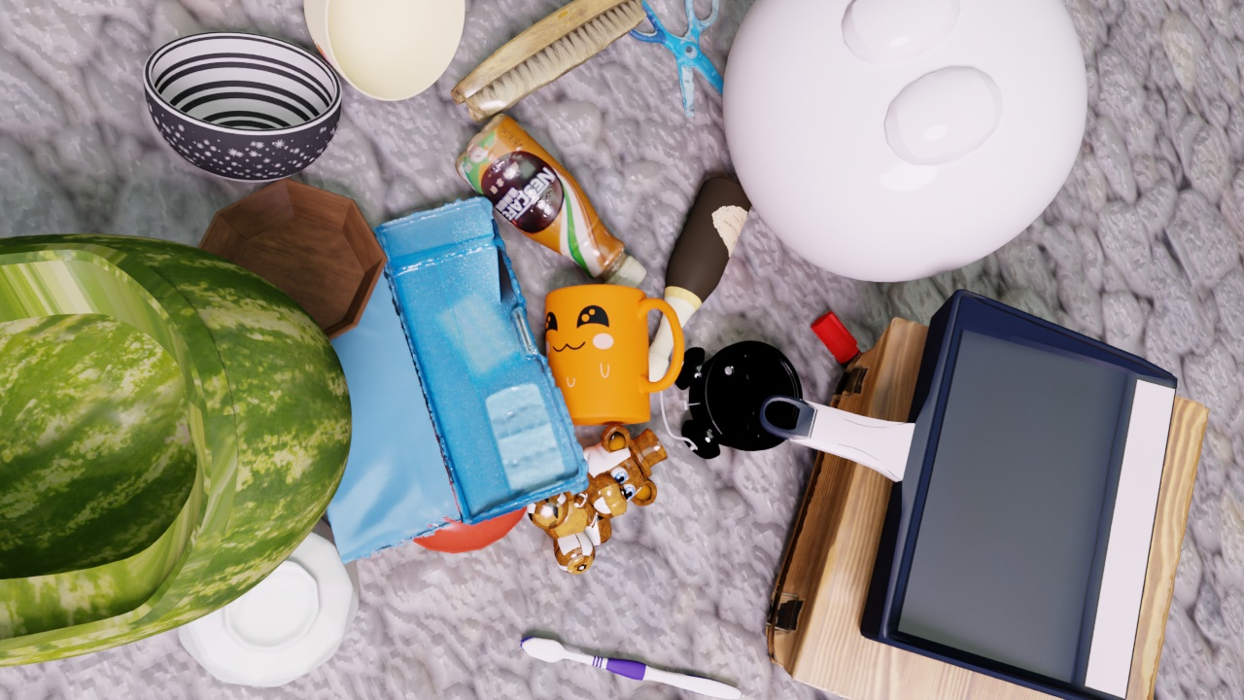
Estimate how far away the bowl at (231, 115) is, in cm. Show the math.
Edge pixels: (145, 98), (342, 98)
Real size ≈ 13.3 cm
Size in pixels = 342 − 145 = 197 px
Focal length ≈ 890 px
Distance from the camera = focal length × real size ÷ size in pixels = 890 × 13.3 ÷ 197 = 60.1 cm
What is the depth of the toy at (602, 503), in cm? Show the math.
Edge pixels: (658, 438), (553, 546)
Real size ≈ 11.2 cm
Size in pixels = √((658 − 553)² + (546 − 438)²) = 151 px
Distance from the camera = focal length × real size ÷ size in pixels = 890 × 11.2 ÷ 151 = 66.0 cm
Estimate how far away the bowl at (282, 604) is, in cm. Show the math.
Edge pixels: (206, 671), (352, 568)
Real size ≈ 11.5 cm
Size in pixels = √((352 − 206)² + (671 − 568)²) = 179 px
Distance from the camera = focal length × real size ÷ size in pixels = 890 × 11.5 ÷ 179 = 57.2 cm
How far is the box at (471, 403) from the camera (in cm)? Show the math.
Edge pixels: (382, 223), (474, 521)
Real size ≈ 21.7 cm
Size in pixels = √((474 − 382)² + (521 − 223)²) = 312 px
Distance from the camera = focal length × real size ÷ size in pixels = 890 × 21.7 ÷ 312 = 61.9 cm
